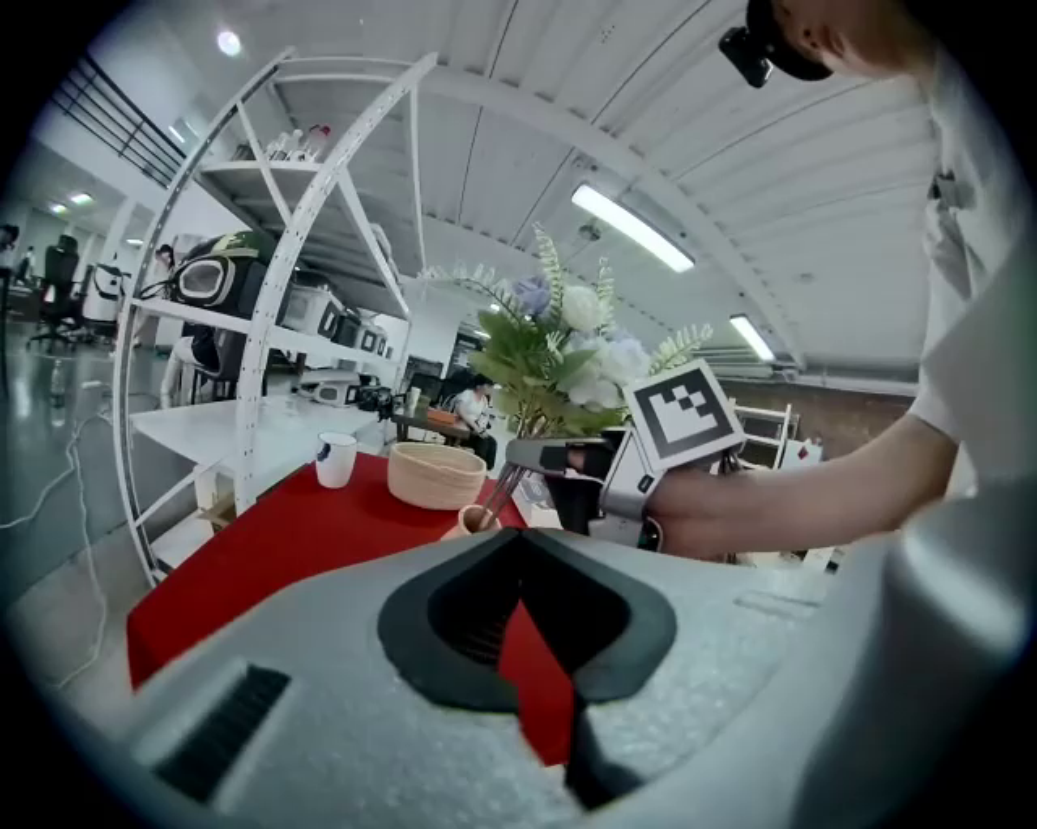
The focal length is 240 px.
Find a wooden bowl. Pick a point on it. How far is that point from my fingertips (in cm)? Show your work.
Where the fingertips would meet: at (535, 523), depth: about 11.0 cm
Wooden bowl: at (430, 476), depth: about 44.1 cm
Forward = object depth - fingertip depth = 44.1 - 11.0 = 33.1 cm
Right of the fingertips: about -17.6 cm
Down from the fingertips: about 7.2 cm
Straight-line distance = sqrt(forward^2 + right^2 + down^2) = sqrt(33.1^2 + (-17.6)^2 + 7.2^2) = 38.2 cm
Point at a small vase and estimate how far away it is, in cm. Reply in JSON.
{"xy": [470, 517], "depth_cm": 25.9}
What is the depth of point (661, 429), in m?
0.14
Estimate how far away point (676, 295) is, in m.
2.81
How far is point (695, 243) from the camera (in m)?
1.80
